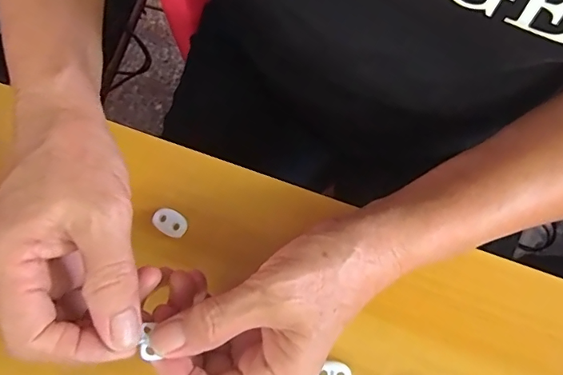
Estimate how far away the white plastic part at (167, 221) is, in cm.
30.6
